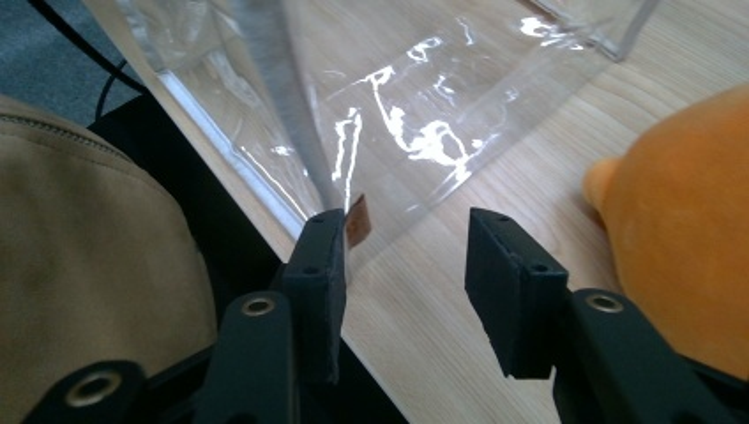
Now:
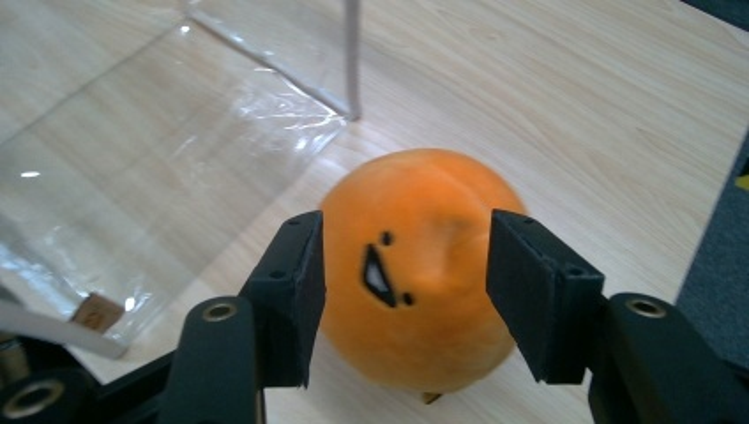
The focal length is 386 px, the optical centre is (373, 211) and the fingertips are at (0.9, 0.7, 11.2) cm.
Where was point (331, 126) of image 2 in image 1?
[588, 64]
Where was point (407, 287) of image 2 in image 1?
out of view
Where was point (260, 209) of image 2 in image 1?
[505, 148]
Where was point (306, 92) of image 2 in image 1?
[566, 30]
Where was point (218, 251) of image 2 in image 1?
[456, 188]
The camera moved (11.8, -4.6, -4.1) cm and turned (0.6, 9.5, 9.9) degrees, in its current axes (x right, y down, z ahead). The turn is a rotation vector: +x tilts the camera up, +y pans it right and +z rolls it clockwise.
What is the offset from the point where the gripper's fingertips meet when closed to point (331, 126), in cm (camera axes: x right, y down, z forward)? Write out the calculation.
Same point in image 1: (588, 64)
Lens distortion: small
Corrected for the turn = (588, 64) rotated by (-0.6, -9.5, -9.9) degrees = (485, 51)
Parallax in x = 485 - 331 = 154 px
Pixels from centre = 485 - 373 = 112 px
Depth = (focal length * move right - pixels from centre * move ahead) / parallax = (386 * 11.8 - 112 * (-4.1)) / 154 = (4554.8 - (-459.2)) / 154 = 5014 / 154 = 32.6 cm
Right of the camera = (x - centre x) * depth / focal length = (331 - 373) * 32.6 / 386 = -3.5 cm
Down from the camera = (y - centre y) * depth / focal length = (126 - 211) * 32.6 / 386 = -7.2 cm
From the fingertips = (right, down, depth) - fingertips = (-3.5, -7.2, 32.6) - (0.9, 0.7, 11.2) = (-4.4, -7.9, 21.4) cm
Between the fingers? no
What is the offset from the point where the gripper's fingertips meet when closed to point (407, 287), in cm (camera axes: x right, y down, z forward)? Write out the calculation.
Same point in image 1: out of view, so can't triangulate
Estimated depth ~ 15.7 cm
Right of the camera = (x - centre x) * depth / focal length = (407 - 373) * 15.7 / 386 = 1.4 cm
Down from the camera = (y - centre y) * depth / focal length = (287 - 211) * 15.7 / 386 = 3.1 cm
From the fingertips = (right, down, depth) - fingertips = (1.4, 3.1, 15.7) - (0.9, 0.7, 11.2) = (0.5, 2.4, 4.5) cm
Between the fingers? no
